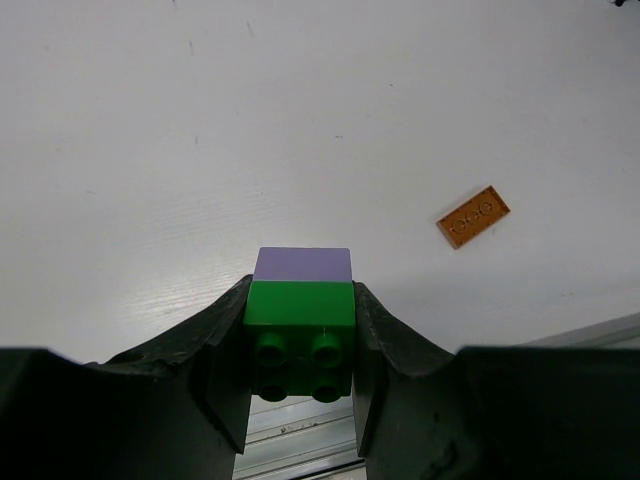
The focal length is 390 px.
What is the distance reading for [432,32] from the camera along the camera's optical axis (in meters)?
0.408

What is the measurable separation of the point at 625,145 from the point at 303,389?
0.438 m

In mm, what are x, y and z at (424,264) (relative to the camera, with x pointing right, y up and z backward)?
(100, -20, -376)

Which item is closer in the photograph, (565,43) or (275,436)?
(275,436)

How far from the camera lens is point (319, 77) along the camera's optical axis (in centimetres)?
40.2

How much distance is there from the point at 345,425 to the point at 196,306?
0.584ft

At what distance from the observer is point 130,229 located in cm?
38.2

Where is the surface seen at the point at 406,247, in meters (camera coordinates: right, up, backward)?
(0.083, -0.004, -0.378)

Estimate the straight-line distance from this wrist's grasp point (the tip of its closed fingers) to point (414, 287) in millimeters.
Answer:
245

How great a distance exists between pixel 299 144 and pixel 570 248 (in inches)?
11.14

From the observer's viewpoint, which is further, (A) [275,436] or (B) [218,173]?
(B) [218,173]

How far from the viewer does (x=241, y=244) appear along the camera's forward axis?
38.0 cm

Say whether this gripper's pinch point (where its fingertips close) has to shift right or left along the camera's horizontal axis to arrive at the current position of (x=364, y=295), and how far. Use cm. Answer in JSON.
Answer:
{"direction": "right", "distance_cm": 2.0}

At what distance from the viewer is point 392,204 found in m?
0.384

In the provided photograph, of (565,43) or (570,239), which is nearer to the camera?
(570,239)

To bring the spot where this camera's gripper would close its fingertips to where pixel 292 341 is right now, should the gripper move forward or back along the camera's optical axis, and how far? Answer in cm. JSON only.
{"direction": "back", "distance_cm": 4.0}

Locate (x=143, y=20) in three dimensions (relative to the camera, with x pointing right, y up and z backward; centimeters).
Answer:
(-18.8, 23.7, -41.3)

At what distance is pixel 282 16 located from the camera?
412 mm

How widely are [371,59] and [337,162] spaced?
0.117 metres

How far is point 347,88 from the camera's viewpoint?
40.0 centimetres

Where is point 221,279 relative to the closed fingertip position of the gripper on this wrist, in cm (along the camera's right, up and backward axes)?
(-8.8, -1.8, -22.6)

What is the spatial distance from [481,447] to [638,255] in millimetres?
452

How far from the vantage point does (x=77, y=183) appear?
38.9cm

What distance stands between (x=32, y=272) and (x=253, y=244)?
0.217 meters

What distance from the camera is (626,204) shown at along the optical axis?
382mm

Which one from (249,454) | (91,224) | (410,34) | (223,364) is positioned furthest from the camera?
(410,34)

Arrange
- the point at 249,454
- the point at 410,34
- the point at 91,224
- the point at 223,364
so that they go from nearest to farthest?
the point at 223,364 < the point at 249,454 < the point at 91,224 < the point at 410,34
